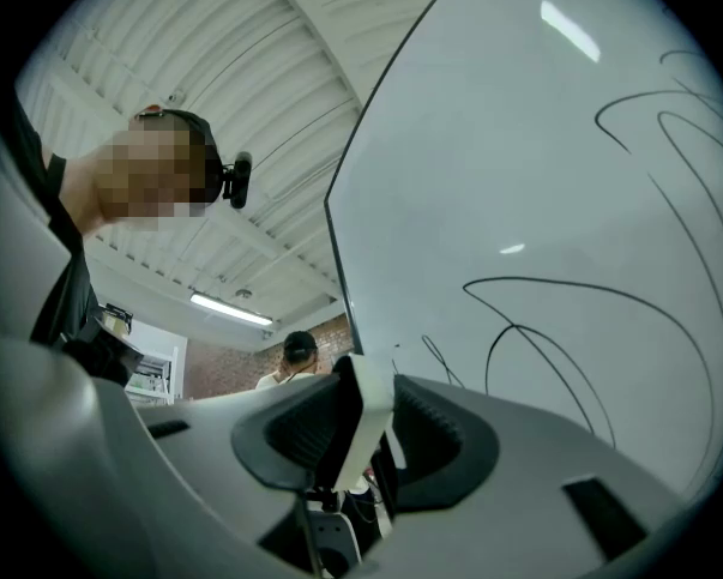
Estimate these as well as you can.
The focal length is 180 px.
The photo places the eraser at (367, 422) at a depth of 8.6cm.
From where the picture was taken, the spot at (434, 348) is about 14.6cm away.
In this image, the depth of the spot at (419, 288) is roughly 16.6cm.
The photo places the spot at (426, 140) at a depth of 15.5cm.
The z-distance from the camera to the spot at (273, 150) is 115.9cm.
